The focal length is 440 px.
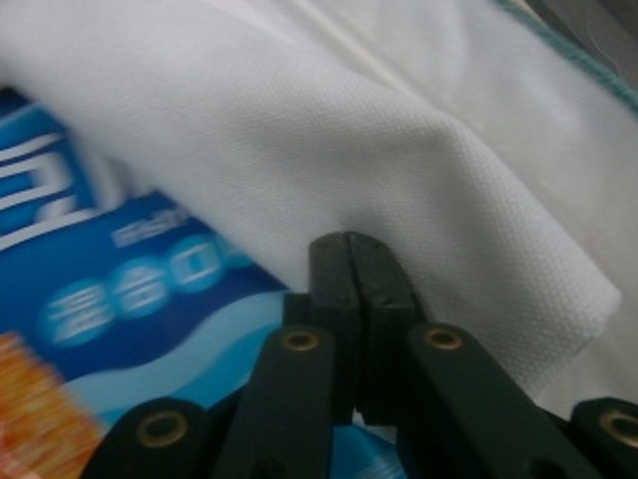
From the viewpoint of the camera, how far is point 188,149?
0.12 metres

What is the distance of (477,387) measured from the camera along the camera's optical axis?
0.196 feet

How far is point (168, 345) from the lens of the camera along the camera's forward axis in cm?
10.3

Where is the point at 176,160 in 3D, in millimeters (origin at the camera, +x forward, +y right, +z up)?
(121, -40, 22)

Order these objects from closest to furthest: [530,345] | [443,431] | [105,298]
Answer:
[443,431]
[530,345]
[105,298]

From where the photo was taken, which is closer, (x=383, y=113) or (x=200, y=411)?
(x=200, y=411)

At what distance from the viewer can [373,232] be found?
0.334 feet

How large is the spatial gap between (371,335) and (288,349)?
16 mm

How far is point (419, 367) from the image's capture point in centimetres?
6.5

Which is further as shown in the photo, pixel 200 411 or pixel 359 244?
pixel 359 244

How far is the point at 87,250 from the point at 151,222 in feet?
0.06

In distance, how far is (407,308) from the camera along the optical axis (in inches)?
3.02

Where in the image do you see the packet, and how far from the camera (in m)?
(29, 300), 0.106 m

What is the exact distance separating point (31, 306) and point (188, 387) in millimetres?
45

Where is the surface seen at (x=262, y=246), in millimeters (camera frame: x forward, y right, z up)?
(104, -14, -2)

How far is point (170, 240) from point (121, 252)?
13 millimetres

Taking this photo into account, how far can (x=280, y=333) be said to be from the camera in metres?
0.07

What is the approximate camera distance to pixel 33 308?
0.10 metres
